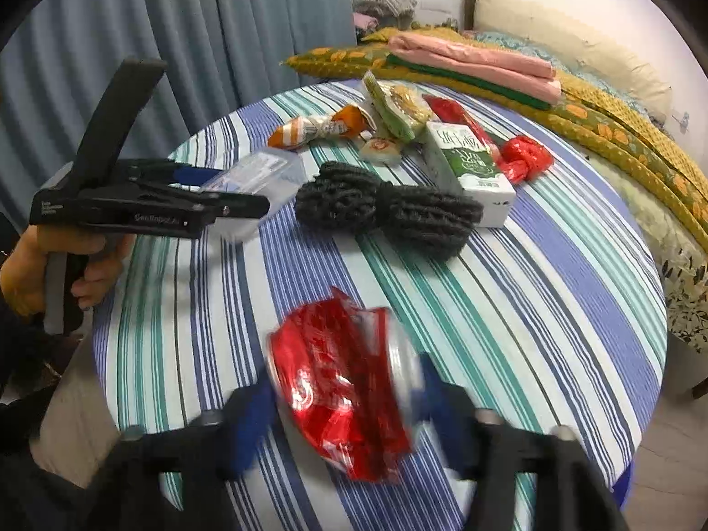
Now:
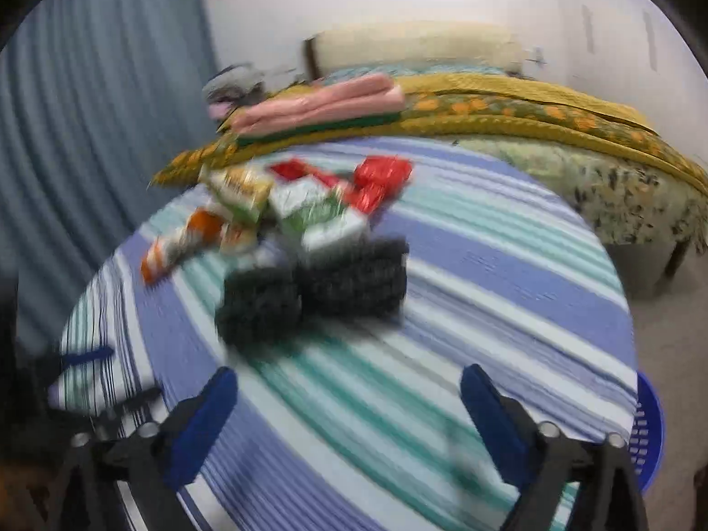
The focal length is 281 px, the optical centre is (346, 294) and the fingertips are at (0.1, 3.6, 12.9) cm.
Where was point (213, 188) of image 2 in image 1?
[377, 94]
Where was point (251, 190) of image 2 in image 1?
[412, 112]
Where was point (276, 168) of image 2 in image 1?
[433, 101]
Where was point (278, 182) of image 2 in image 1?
[434, 115]
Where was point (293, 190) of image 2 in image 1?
[450, 130]
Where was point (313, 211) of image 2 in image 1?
[470, 161]
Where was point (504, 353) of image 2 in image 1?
[569, 356]
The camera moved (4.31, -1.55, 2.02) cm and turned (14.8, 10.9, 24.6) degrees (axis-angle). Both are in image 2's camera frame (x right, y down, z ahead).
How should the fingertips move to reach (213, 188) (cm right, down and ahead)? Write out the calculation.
Match in image 1: (377, 94)
Lens distortion: too large to triangulate
Estimated depth ~ 23.8 cm
Right of the camera ~ -13.0 cm
Down from the camera ~ -10.4 cm
From the fingertips = (right, down, depth) - fingertips = (-13.0, -10.4, 23.8) - (0.1, 3.6, 12.9) = (-13.1, -14.0, 10.9) cm
If I closed now, would that point be between the fingertips? no
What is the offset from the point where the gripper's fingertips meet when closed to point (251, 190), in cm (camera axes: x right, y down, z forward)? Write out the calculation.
Match in image 1: (412, 112)
Lens distortion: too large to triangulate
Estimated depth ~ 24.4 cm
Right of the camera ~ -9.1 cm
Down from the camera ~ -9.9 cm
From the fingertips = (right, down, depth) - fingertips = (-9.1, -9.9, 24.4) - (0.1, 3.6, 12.9) = (-9.2, -13.5, 11.5) cm
If I closed now, would that point be between the fingertips? no
